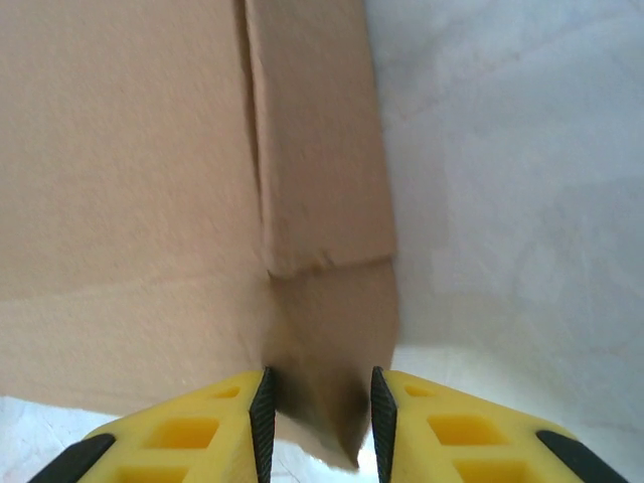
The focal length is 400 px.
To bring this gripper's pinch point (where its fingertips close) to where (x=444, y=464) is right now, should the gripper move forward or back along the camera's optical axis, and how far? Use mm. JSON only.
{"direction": "back", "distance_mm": 39}

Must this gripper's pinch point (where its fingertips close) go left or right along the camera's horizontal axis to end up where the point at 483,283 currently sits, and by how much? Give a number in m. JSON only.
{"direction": "right", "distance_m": 0.042}

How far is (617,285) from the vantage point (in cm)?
8.6

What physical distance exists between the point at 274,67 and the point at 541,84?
0.06m

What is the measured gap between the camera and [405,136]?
11.3cm

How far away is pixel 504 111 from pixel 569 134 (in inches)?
0.62

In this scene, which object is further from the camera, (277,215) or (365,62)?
(365,62)

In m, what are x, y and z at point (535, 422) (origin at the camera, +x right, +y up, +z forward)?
(0.036, -0.029, 0.064)

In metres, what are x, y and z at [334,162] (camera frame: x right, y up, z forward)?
(0.004, 0.019, 0.095)

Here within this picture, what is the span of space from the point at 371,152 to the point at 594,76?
5.2 centimetres

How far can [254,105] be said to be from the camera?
8.4 centimetres

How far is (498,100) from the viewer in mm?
98

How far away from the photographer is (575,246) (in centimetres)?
9.1

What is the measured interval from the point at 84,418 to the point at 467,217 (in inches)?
9.27

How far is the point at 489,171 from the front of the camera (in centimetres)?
10.0

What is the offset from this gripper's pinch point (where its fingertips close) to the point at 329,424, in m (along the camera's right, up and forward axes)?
(0.001, -0.008, 0.000)

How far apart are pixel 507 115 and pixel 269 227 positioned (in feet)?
0.21

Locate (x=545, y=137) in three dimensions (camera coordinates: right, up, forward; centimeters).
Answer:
(5.4, 2.5, 9.3)

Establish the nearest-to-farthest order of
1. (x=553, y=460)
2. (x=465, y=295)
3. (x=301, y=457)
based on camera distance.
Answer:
(x=553, y=460) < (x=465, y=295) < (x=301, y=457)

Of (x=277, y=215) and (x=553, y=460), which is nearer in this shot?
(x=553, y=460)

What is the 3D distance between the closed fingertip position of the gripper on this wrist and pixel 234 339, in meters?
0.03

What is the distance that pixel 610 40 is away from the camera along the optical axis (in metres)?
0.09

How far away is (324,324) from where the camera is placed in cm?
9.2

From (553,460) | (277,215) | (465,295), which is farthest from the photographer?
(465,295)

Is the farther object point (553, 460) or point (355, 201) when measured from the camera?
point (355, 201)

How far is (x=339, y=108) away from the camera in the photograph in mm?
98

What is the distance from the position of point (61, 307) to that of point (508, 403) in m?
0.16
